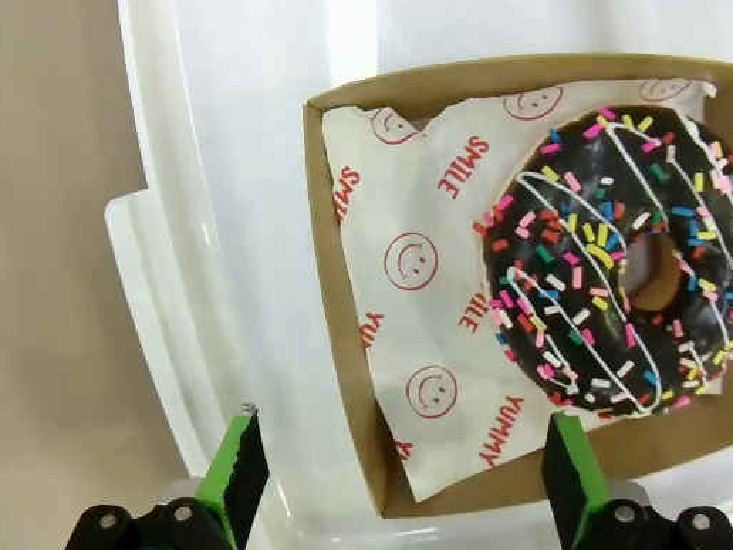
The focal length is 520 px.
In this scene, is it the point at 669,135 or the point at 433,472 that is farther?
the point at 433,472

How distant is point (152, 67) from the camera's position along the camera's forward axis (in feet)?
0.47

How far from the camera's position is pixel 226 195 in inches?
6.35

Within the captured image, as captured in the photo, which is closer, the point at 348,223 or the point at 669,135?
the point at 669,135

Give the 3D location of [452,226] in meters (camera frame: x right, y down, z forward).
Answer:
(0.026, -0.014, 0.152)

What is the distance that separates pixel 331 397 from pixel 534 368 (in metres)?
0.07

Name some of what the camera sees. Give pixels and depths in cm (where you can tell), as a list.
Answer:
- cardboard boat (350, 356): 15.3 cm
- sprinkled donut (625, 290)

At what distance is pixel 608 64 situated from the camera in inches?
4.74

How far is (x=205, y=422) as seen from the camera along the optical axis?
0.534 ft

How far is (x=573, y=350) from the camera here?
131mm

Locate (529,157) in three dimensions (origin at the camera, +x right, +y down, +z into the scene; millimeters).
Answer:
(45, -33, 134)

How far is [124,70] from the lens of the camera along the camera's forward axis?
15.5 cm

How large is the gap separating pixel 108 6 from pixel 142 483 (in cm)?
19.3

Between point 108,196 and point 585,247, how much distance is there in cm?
15.6

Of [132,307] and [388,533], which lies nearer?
[132,307]

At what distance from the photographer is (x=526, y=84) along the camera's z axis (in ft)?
0.43

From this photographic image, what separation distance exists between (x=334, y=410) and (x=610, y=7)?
0.17 m

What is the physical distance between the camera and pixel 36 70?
0.509ft
